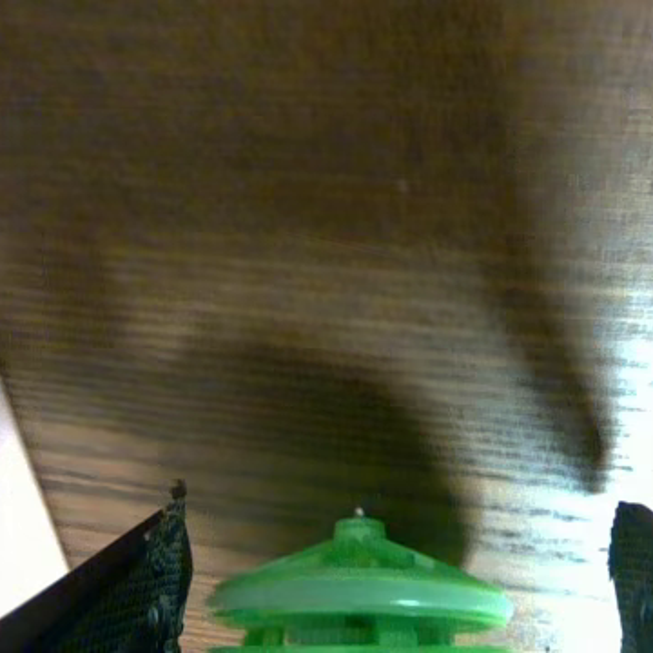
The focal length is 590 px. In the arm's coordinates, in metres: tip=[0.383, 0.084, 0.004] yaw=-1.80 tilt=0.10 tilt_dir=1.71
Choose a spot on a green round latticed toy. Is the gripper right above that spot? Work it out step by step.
Green round latticed toy: at (356, 597)
Spot straight below the gripper: (383, 540)
Gap right in the picture ~ -0.002 m
Gap up in the picture ~ 0.005 m, after correcting for the viewing angle (in raw pixels, the point is below the landing spot)
Picture right, in the arm's axes = (cos(yaw), sin(yaw)) = (cos(-1.80), sin(-1.80)) = (-0.227, -0.974)
Picture up, in the arm's axes = (-sin(yaw), cos(yaw)) = (0.974, -0.227)
Move = gap right * picture right + gap up * picture up = -0.002 * (-0.227, -0.974) + 0.005 * (0.974, -0.227) = (0.005, 0.001) m
New position = tip + move = (0.383, 0.084) + (0.005, 0.001) = (0.388, 0.085) m
Distance to move = sqrt(0.005**2 + 0.001**2) = 0.005 m
Lined up (within 0.02 m)? 0.005 < 0.02, so yes
